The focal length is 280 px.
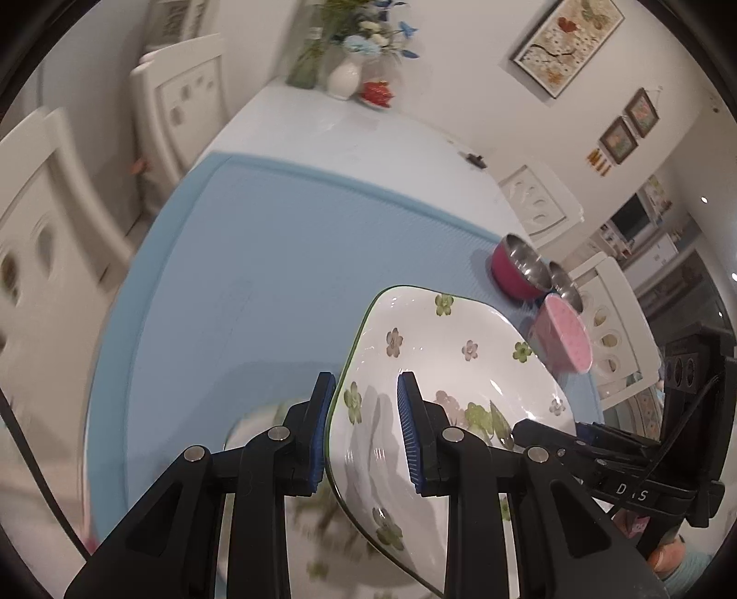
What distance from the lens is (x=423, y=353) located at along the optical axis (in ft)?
0.549

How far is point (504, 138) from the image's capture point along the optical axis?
34.09 inches

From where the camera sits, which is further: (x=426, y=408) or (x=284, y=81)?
(x=284, y=81)

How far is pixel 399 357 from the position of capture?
0.156m

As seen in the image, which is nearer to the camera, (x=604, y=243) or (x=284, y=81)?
(x=284, y=81)

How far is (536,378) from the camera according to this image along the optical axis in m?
0.177

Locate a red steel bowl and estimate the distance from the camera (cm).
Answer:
(518, 272), 36.8 cm

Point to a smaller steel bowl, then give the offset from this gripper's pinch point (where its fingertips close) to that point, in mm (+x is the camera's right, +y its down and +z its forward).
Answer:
(564, 281), offset (391, -88, 324)

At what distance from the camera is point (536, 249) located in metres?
0.711

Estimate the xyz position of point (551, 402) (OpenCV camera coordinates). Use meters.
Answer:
(0.135, 0.068, 0.165)

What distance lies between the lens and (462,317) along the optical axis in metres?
0.180

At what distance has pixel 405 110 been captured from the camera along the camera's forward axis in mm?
803

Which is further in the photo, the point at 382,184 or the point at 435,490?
the point at 382,184

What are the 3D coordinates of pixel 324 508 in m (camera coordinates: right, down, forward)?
(-0.028, 0.138, 0.159)

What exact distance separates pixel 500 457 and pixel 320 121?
2.167ft

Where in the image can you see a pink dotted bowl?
(564, 337)

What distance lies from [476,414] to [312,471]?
0.133 metres

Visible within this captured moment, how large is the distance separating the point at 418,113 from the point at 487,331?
0.944m

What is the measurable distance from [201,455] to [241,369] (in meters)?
0.151

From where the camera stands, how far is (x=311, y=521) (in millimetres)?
152
